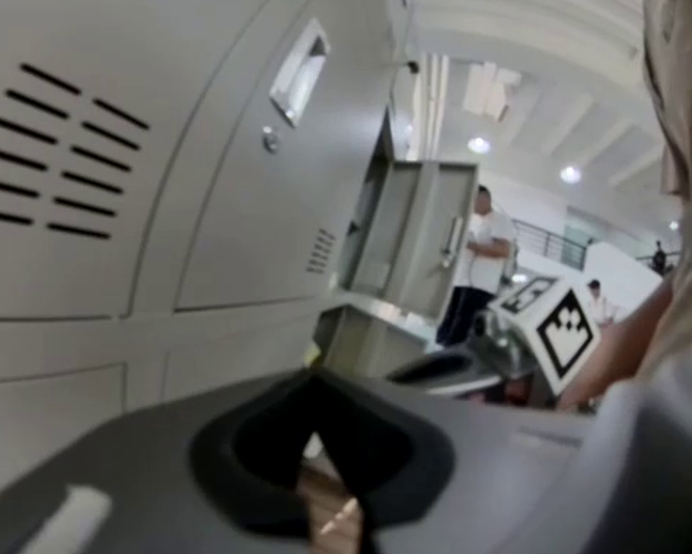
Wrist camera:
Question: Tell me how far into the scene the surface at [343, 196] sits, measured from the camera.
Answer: 325 millimeters

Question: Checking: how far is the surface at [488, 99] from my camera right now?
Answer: 3414 millimeters

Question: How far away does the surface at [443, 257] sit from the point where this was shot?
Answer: 530 millimeters

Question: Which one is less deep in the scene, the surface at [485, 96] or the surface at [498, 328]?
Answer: The surface at [498, 328]

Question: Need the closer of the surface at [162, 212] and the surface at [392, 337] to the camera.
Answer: The surface at [162, 212]

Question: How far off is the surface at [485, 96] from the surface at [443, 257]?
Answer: 5305 millimeters

